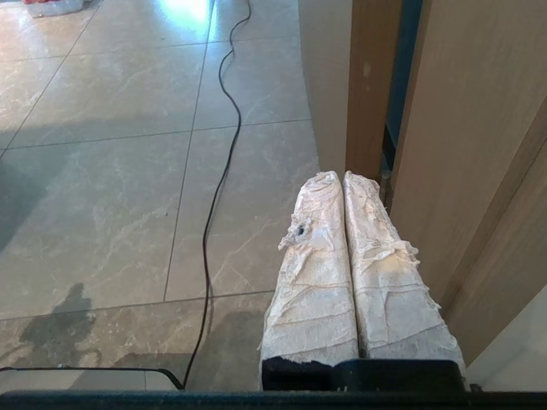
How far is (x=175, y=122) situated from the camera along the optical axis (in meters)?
1.29

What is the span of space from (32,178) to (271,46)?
1021 millimetres

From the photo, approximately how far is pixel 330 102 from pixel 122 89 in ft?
3.53

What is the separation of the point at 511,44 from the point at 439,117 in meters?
0.12

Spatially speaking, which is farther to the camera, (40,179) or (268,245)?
(40,179)

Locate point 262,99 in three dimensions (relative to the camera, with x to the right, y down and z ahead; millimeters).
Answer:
(-38, -380, 1335)

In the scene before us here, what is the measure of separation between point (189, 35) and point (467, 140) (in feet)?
5.54

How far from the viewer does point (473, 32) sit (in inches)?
10.30

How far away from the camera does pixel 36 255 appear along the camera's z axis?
978 mm

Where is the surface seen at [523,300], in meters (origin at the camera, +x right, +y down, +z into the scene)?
(0.269, 0.104, 0.371)

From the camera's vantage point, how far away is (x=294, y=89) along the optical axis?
135.6 centimetres

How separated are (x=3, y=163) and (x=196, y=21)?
1059 mm

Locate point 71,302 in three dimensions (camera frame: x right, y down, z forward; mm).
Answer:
(-458, 221, 880)

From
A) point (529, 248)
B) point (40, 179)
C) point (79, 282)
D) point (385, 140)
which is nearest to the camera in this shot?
point (529, 248)

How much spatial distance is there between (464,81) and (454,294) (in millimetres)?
209

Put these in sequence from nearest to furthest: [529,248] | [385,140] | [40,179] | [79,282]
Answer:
[529,248]
[385,140]
[79,282]
[40,179]

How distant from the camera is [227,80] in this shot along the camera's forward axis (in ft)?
4.71

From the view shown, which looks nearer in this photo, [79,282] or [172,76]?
[79,282]

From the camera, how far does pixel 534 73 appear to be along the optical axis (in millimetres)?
203

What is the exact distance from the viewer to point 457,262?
1.084ft

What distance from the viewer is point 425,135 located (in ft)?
1.23

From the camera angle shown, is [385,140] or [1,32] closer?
[385,140]

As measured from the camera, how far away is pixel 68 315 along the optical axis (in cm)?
85.7
